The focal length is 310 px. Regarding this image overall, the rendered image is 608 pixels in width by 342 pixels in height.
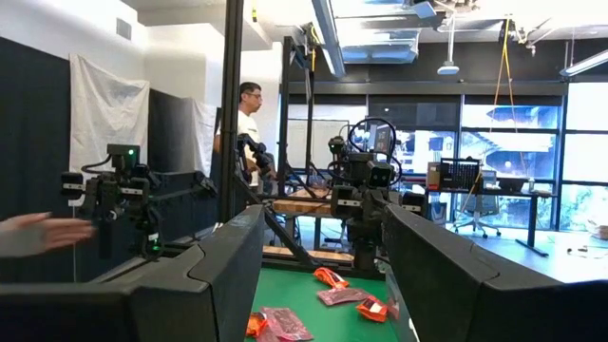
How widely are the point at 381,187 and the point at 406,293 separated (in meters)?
0.54

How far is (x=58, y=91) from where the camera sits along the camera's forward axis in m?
1.94

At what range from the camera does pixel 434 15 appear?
3.08m

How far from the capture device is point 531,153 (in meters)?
3.90

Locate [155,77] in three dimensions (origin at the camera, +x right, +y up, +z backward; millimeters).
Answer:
(-1467, 907, -3043)

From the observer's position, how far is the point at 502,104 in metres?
3.96

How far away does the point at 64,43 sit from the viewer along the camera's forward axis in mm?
2213

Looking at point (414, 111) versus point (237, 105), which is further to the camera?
point (414, 111)

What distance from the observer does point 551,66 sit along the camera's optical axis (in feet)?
12.49

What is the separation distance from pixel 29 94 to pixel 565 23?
4875 millimetres

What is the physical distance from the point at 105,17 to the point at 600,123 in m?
5.50

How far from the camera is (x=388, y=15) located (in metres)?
3.17

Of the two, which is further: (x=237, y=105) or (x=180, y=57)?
(x=180, y=57)

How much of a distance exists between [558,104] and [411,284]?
498.6 centimetres

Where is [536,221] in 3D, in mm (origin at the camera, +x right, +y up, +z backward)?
(2951, -671, -3869)

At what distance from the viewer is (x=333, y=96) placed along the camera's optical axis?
432.6 centimetres

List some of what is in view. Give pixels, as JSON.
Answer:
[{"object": "person", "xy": [249, 124]}]

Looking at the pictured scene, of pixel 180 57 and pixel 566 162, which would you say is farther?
pixel 566 162
